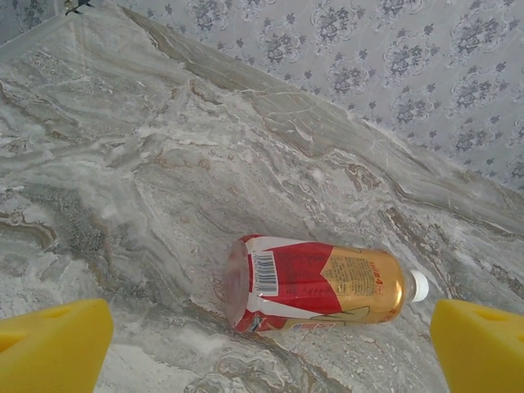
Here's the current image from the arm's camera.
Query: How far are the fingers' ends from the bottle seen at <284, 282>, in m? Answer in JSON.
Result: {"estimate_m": 0.134}
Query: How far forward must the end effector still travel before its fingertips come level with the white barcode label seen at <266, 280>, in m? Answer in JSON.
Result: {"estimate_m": 0.105}
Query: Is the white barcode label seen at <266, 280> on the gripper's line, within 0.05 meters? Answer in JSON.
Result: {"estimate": false}
